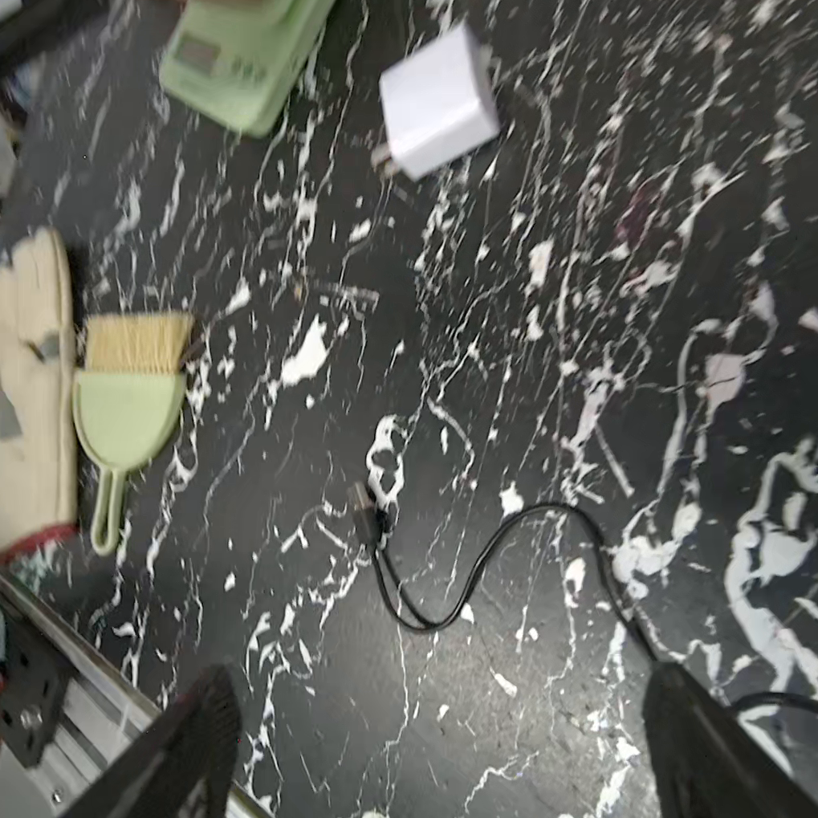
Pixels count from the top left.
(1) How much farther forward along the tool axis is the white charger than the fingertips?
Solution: 23.8 cm
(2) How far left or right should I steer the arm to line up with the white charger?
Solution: Left 0.6 cm
